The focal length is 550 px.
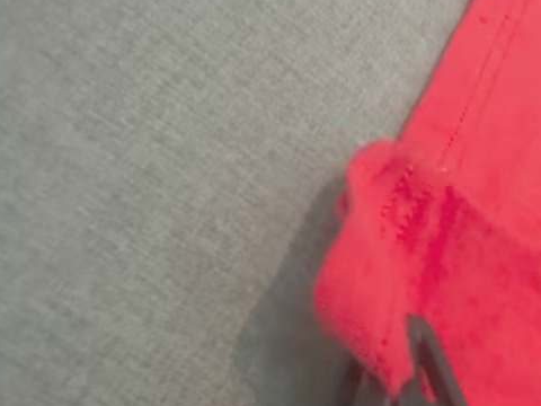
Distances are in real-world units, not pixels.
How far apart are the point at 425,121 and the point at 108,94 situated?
0.08 metres

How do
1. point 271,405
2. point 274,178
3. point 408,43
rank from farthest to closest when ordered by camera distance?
point 408,43
point 274,178
point 271,405

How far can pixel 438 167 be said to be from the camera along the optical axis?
0.452 ft

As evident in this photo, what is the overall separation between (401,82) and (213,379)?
94 millimetres

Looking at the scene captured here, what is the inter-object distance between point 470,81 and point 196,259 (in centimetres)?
9.6

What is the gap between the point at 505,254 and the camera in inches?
4.91

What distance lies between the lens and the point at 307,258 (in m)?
0.12

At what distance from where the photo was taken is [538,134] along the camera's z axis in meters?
0.15

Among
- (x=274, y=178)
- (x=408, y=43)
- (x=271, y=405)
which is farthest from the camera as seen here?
(x=408, y=43)

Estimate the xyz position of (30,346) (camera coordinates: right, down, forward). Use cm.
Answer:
(-4.0, 2.5, 10.3)

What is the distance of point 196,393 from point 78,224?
0.04 meters

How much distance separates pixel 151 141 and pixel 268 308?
4.2 cm

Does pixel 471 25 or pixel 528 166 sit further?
pixel 471 25

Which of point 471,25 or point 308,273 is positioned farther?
point 471,25

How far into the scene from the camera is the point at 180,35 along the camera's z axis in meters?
0.14

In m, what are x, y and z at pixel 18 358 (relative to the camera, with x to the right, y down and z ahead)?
(-0.042, 0.026, 0.102)

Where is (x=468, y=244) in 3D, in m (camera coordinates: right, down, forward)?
(0.046, 0.009, 0.125)

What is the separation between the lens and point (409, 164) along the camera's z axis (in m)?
0.13

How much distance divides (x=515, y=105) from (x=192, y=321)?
112 mm

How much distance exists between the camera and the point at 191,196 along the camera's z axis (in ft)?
0.40

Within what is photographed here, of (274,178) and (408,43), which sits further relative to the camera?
(408,43)

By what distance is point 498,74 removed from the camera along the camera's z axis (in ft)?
0.53

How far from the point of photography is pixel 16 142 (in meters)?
0.12
